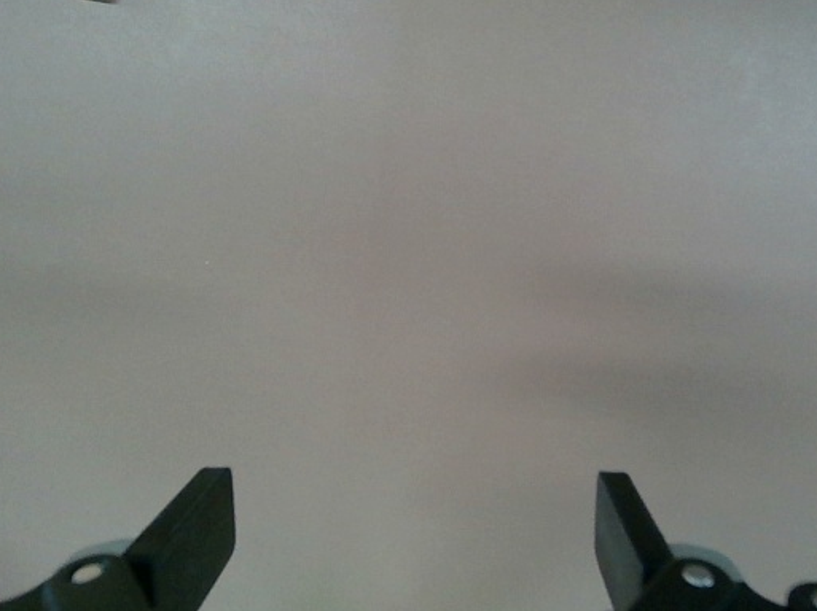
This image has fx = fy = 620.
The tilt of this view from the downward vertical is 18°.
